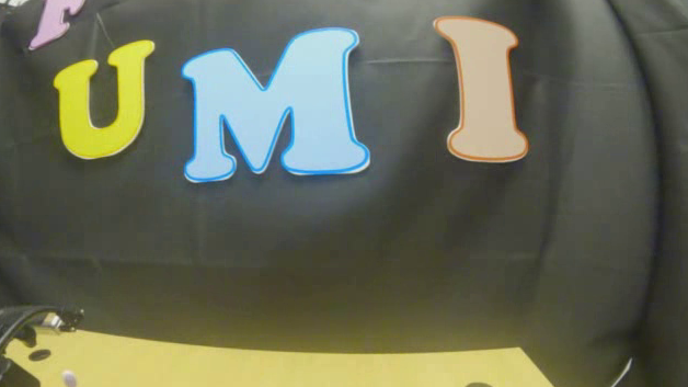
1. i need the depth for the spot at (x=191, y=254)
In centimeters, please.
64.7 centimeters.
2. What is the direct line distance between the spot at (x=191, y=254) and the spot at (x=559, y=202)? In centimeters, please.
70.1 centimeters.
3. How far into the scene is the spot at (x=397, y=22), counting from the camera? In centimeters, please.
56.5 centimeters.
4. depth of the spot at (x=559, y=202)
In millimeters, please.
536 millimeters.
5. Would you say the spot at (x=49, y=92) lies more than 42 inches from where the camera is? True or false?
False.
